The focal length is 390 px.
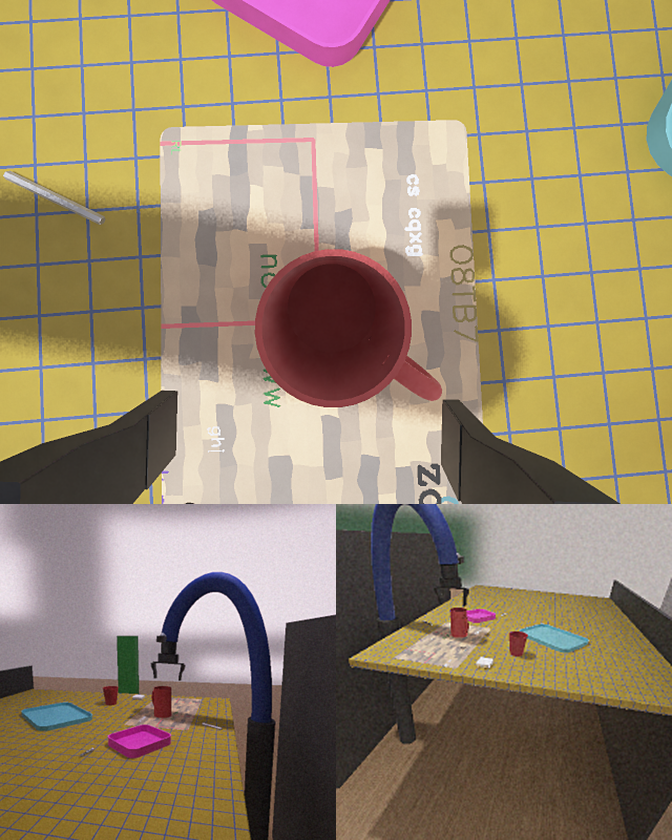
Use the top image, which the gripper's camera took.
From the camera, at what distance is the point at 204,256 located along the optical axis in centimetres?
27.4

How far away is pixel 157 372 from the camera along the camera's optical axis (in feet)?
0.882

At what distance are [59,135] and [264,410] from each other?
0.246 meters

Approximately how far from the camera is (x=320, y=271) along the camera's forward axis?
27.1cm

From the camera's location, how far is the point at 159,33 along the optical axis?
284 mm

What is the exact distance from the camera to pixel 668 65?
29.0cm

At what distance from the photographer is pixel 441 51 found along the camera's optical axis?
0.288 meters

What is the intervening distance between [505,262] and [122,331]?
276mm

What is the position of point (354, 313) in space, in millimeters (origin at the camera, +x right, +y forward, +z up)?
(13, 270, -43)

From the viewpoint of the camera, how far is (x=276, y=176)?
0.279m

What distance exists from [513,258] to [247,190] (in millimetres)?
199

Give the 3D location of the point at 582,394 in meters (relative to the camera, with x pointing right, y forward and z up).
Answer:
(0.175, 0.274, -0.101)

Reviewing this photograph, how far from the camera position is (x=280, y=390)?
0.269 metres

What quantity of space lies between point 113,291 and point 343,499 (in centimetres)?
21.5

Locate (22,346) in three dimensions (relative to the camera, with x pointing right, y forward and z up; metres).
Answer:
(-0.218, 0.268, -0.066)

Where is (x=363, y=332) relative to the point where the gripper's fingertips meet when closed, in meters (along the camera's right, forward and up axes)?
(0.029, 0.132, 0.006)

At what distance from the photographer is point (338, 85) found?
0.285 metres

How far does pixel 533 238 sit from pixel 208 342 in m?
0.244

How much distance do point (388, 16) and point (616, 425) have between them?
33.9cm

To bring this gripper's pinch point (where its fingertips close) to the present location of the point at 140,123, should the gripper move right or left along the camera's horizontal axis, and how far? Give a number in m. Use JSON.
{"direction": "left", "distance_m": 0.132}

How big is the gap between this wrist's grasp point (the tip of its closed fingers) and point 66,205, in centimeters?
24.1
